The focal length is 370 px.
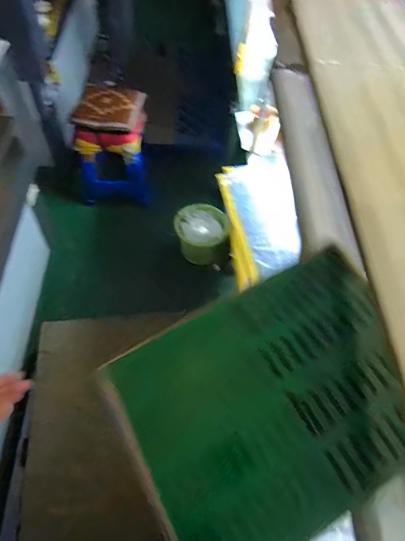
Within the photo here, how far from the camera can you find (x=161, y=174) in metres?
2.287

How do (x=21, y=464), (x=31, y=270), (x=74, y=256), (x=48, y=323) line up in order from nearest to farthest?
(x=21, y=464) < (x=31, y=270) < (x=48, y=323) < (x=74, y=256)

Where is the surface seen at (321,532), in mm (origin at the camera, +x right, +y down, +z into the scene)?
(235, 517, 720)

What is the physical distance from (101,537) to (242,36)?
196.8 centimetres

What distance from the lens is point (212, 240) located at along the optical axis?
1.826 meters

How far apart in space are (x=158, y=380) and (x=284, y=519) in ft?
1.472

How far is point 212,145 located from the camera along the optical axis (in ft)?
7.060

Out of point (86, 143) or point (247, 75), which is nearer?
point (247, 75)

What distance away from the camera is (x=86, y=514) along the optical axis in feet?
4.279

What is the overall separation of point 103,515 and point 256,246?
1.090 m

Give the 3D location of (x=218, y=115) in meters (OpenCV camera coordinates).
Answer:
(0.090, -0.887, 2.093)

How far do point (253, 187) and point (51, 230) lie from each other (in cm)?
140.4

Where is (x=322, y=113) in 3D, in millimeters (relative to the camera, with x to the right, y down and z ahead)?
(222, -289, 674)

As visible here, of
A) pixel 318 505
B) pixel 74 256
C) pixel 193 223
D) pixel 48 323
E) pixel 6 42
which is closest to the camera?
pixel 318 505

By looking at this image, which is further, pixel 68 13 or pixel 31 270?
pixel 68 13

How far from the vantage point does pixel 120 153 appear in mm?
1951

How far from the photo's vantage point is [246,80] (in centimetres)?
154.5

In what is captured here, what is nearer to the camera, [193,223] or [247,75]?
[247,75]

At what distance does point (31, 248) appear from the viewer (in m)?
1.449

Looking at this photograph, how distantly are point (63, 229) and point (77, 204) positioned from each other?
0.172 m

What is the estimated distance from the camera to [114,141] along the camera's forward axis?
1882 mm

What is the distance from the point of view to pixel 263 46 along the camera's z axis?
1.464 meters

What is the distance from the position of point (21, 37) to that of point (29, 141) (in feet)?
1.742
